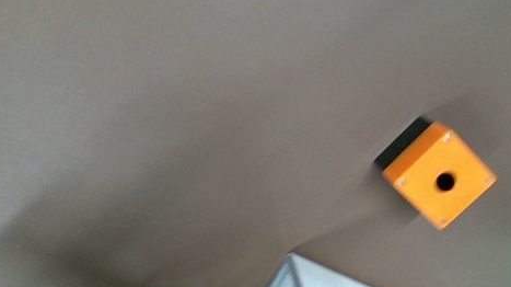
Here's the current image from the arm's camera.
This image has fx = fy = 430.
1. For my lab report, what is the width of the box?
approximately 3.9 in
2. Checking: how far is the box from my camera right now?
approximately 15.9 in
